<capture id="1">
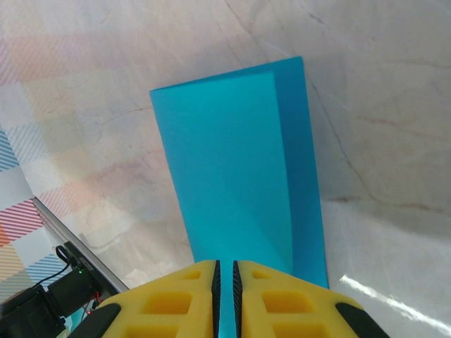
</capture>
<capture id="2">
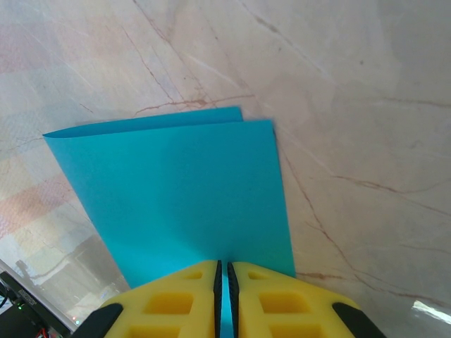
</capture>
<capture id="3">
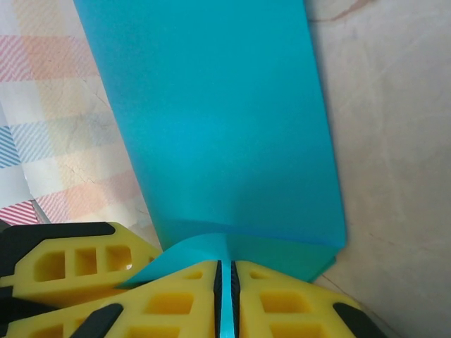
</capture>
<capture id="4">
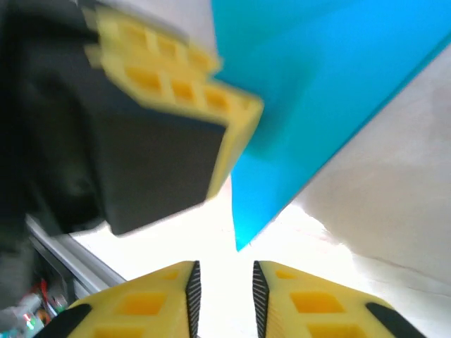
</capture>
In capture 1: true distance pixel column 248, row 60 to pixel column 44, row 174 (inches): 18.4
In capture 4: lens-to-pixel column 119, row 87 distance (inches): 2.4
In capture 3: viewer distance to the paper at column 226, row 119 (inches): 3.0
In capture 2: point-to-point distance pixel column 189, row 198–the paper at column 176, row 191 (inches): 0.2
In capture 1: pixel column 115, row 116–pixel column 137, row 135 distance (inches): 1.1
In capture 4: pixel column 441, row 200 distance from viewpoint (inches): 3.2
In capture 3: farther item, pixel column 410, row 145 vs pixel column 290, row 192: pixel column 290, row 192
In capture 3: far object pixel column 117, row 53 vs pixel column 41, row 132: pixel column 41, row 132
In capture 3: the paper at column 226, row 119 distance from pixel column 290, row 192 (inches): 1.1
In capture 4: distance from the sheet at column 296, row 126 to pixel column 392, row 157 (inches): 1.3
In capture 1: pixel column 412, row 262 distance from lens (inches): 3.6
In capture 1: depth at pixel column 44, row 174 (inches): 17.9
